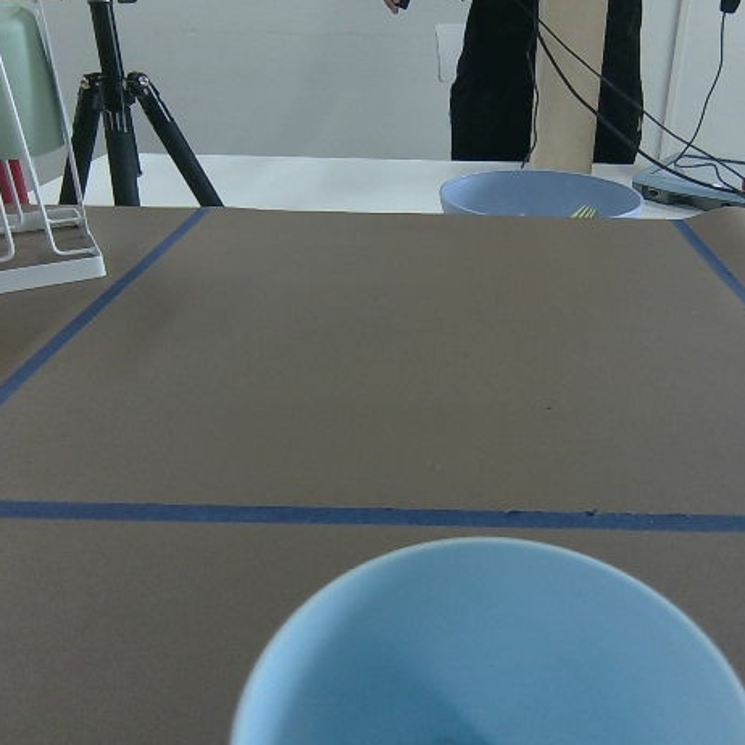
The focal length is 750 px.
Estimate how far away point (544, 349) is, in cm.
41.4
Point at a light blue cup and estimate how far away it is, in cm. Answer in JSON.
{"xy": [461, 640], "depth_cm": 14.2}
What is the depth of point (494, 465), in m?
0.315
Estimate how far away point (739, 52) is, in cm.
234.1
